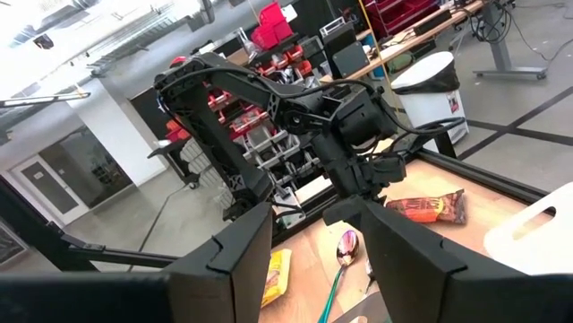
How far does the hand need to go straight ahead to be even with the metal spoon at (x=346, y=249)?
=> approx. 314mm
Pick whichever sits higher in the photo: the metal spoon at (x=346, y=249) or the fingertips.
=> the fingertips
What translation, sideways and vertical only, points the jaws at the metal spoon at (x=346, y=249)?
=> 90mm right, then 255mm down
